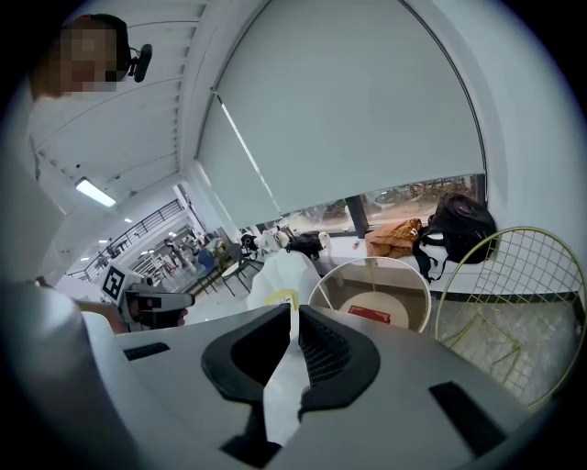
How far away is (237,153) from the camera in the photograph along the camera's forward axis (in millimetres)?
1488

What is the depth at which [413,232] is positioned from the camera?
695 millimetres

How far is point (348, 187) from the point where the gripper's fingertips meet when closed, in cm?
98.1

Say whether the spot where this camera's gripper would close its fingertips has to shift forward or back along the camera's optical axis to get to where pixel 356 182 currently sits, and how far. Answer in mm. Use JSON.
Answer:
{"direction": "forward", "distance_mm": 746}

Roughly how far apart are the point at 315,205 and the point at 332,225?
523 mm

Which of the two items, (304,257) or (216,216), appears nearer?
(304,257)

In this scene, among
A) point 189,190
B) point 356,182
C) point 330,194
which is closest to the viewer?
point 356,182

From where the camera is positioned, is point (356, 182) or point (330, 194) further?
point (330, 194)

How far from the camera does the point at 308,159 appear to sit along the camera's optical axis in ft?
3.213

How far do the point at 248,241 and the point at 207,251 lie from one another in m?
1.081

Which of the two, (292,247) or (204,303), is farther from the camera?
(204,303)

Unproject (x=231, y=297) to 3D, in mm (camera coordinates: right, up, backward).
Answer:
(-1022, -987, -2027)

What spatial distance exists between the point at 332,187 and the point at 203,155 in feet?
8.473

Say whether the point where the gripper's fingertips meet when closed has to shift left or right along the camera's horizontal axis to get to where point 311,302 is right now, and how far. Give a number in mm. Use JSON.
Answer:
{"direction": "right", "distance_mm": 102}

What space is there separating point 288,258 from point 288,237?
51.1 centimetres

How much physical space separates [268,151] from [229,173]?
995 mm

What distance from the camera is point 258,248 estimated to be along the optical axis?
7.236ft

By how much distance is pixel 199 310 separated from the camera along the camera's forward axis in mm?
2085

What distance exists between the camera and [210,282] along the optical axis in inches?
109.30

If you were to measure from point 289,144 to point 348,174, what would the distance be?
548mm

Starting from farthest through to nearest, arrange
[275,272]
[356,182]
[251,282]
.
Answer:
[251,282] → [275,272] → [356,182]

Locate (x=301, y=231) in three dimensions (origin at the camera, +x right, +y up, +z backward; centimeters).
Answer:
(7.6, 5.9, -157.3)

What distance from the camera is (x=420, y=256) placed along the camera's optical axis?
0.642 m

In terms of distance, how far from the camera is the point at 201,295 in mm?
2590

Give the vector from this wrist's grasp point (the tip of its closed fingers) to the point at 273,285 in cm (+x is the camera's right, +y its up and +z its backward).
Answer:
(-20.7, -44.0, -126.2)

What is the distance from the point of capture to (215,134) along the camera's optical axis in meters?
1.520

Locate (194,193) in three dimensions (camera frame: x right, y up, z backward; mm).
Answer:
(-2576, 1131, -3040)
